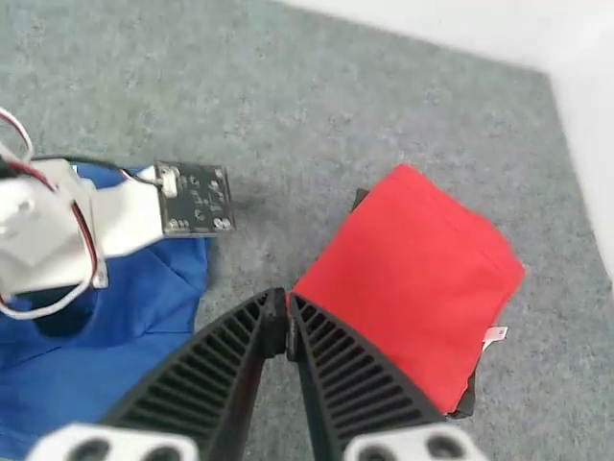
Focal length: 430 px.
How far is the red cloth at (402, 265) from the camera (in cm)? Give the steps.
True size: about 13.6 cm
Endpoints: (346, 219), (485, 333)
Apparent size = sqrt((485 - 346)^2 + (333 - 219)^2) = 180 px
Depth = focal length * true size / apparent size = 430 * 13.6 / 180 = 32.5 cm
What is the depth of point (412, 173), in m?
0.374
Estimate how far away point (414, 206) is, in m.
0.361
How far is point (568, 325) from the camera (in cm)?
43.1
